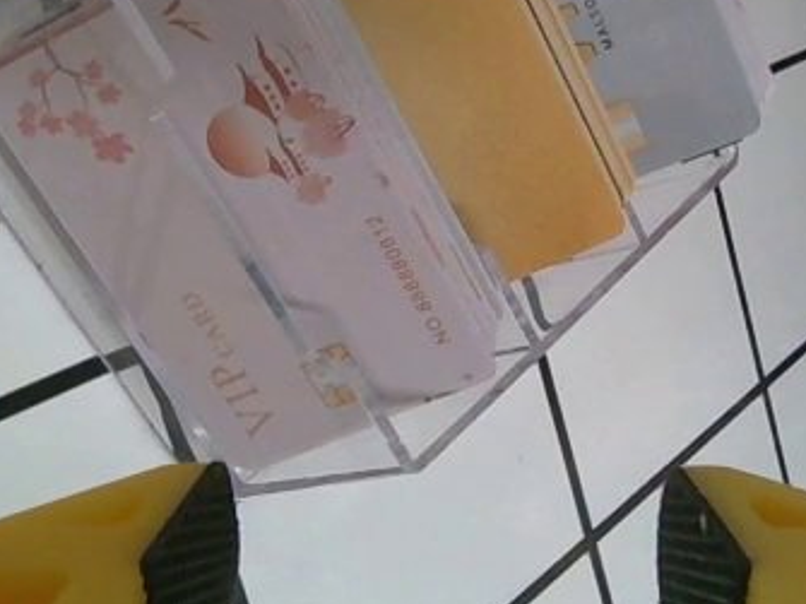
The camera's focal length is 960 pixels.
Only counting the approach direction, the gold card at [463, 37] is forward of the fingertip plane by 9.0 cm.
